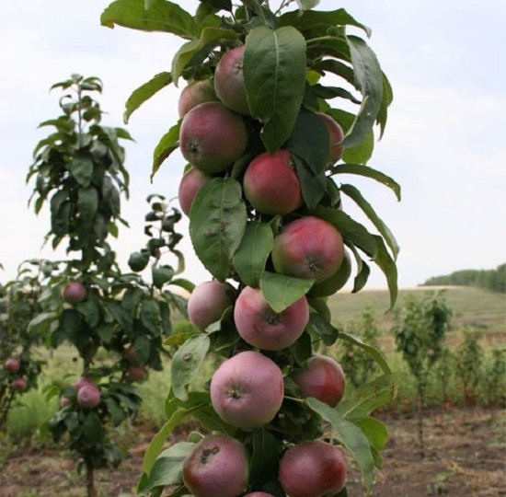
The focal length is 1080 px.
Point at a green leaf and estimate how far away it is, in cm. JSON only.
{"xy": [275, 80], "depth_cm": 100.8}
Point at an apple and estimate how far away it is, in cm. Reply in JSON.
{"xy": [247, 390], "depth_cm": 100.4}
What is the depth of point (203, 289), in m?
1.119
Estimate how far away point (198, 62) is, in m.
1.114
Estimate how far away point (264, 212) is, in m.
1.062
